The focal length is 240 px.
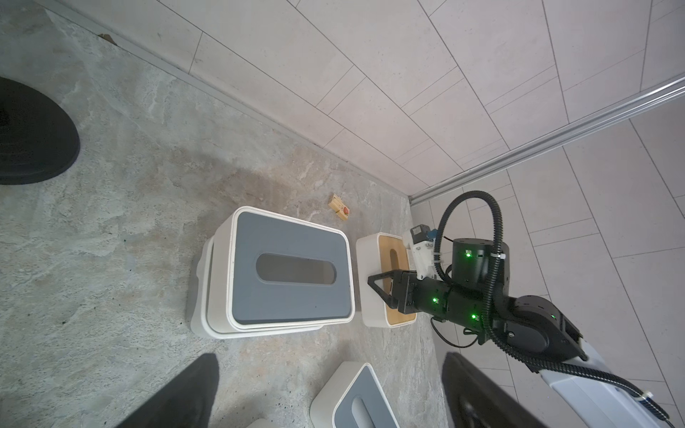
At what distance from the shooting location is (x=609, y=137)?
0.59m

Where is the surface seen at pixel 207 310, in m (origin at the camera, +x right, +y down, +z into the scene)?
(-0.136, 0.088, 0.261)

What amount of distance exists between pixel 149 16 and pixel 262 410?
1.929ft

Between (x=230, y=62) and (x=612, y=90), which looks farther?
(x=612, y=90)

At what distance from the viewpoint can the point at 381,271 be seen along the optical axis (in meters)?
0.50

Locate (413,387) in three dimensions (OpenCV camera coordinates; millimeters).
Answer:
(206, 387, 606)

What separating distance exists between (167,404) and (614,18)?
0.73 m

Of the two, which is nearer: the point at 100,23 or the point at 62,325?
the point at 62,325

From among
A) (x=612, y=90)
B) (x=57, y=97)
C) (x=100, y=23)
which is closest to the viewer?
(x=57, y=97)

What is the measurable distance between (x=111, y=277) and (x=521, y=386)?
2.976 ft

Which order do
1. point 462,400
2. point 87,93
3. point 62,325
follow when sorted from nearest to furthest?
point 462,400 < point 62,325 < point 87,93

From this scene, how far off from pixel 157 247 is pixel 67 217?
92 millimetres

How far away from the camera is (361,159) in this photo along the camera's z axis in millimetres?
713

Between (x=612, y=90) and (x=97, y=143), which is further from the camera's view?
(x=612, y=90)

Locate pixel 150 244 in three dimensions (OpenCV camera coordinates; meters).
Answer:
(-0.242, 0.024, 0.317)

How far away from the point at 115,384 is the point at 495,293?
0.47 meters

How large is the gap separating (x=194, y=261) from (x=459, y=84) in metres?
0.59

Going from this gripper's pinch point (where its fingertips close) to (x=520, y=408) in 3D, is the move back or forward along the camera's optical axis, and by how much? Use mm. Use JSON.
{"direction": "back", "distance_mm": 31}

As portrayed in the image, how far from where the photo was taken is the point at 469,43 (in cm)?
43.0

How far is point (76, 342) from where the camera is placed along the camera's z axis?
251 millimetres

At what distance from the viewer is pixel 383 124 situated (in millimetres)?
593

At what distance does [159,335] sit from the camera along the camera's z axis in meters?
0.30

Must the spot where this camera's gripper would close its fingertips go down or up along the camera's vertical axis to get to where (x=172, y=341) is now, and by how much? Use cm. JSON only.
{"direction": "down", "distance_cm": 8.8}

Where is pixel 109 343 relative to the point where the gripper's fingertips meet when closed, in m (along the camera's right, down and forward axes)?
(-0.249, 0.073, 0.171)

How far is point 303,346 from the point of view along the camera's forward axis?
429mm

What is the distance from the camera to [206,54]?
1.386ft

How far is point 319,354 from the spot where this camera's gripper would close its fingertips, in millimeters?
395
